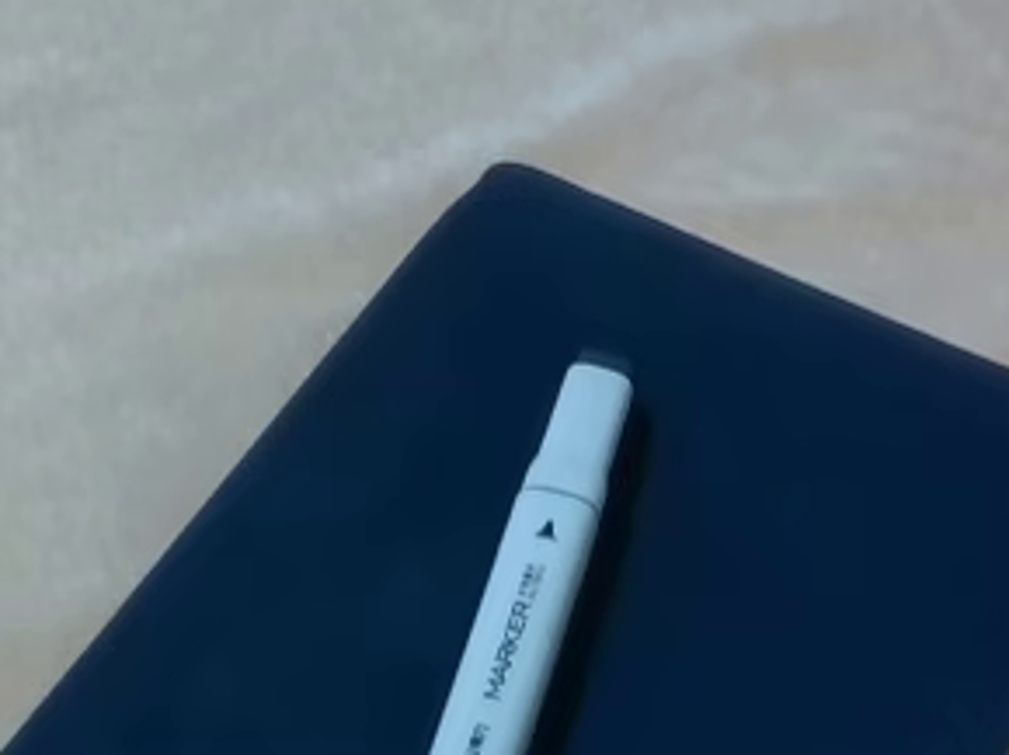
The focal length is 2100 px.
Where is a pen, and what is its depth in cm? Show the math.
Location: (492, 714)
Edge pixels: (442, 712), (527, 741)
Span in the image = sqrt((527 - 442)^2 + (741 - 712)^2) = 90 px
Real span ≈ 1.6 cm
Depth = focal length * real span / span in the image = 2100 * 1.6 / 90 = 37.3 cm
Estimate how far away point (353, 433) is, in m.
0.409
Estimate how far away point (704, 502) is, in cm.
40.0
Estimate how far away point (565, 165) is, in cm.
45.8
